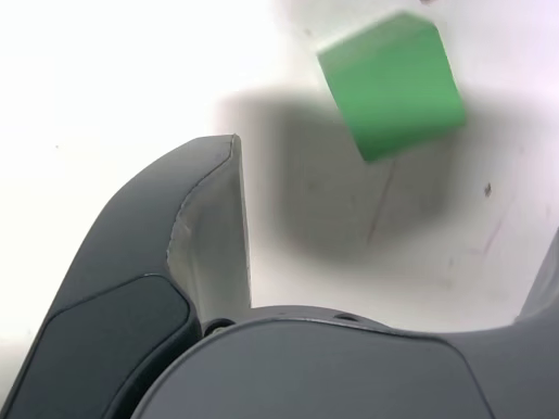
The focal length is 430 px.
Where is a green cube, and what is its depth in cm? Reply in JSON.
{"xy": [389, 79], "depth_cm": 15.2}
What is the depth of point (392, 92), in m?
0.15
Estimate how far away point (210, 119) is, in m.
0.21
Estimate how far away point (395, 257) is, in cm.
23.2
